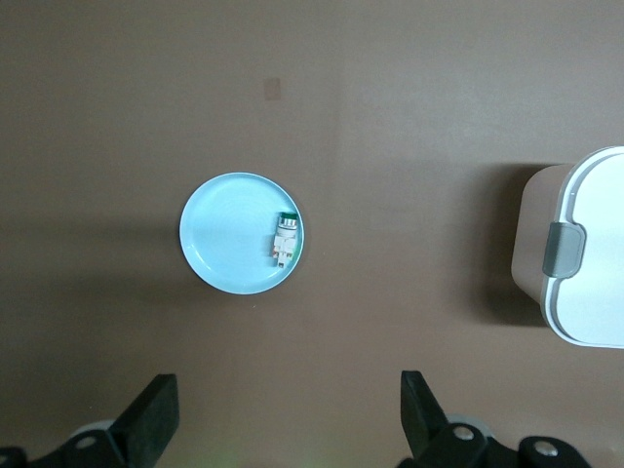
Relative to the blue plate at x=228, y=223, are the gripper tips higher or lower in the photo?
lower
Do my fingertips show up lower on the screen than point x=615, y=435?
no
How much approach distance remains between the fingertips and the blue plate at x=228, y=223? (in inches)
16.3
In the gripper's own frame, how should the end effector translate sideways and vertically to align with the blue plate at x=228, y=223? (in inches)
4.8 to the left; 1.9 up
